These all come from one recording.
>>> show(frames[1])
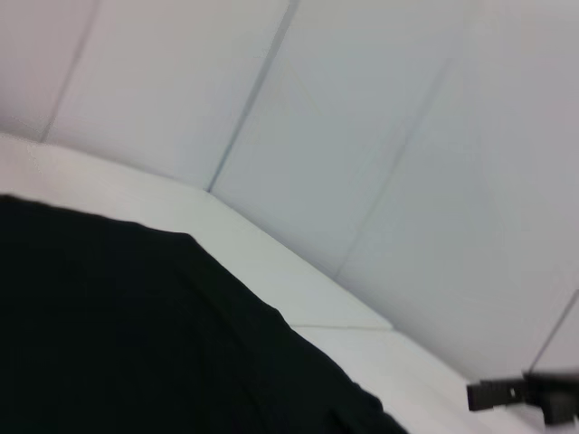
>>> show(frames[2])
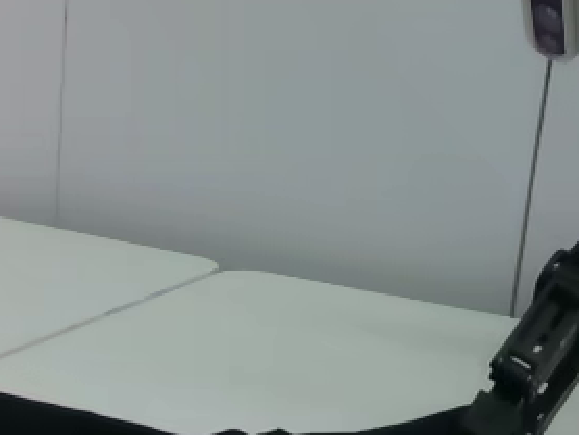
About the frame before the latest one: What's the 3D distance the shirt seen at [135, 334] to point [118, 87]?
27 in
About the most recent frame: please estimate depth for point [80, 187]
39 in
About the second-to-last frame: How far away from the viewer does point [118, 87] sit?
41 in
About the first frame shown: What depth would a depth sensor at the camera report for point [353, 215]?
41 in
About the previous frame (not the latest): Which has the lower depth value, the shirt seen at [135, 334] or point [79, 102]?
the shirt seen at [135, 334]
